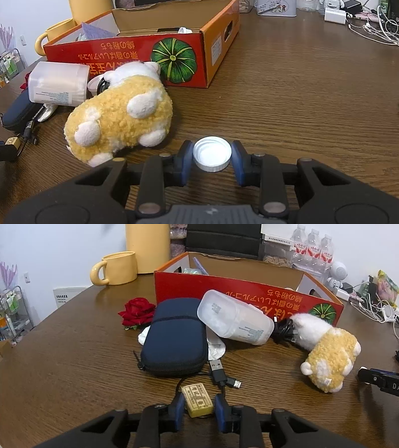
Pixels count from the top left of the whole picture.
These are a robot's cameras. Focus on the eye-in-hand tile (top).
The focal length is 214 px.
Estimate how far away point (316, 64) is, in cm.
28.8
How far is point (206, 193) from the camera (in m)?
0.14
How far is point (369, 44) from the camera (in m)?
0.34
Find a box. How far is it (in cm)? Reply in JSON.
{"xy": [145, 54], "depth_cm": 24.8}
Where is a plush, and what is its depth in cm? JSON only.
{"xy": [119, 114], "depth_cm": 15.6}
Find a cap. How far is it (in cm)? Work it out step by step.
Position in the image: (212, 153)
Edges: (212, 136), (212, 172)
Span in pixels = 172 - 136 = 36 px
Physical span: about 2.5 cm
Distance = focal length * physical span / span in pixels = 214 * 2.5 / 36 = 14.9 cm
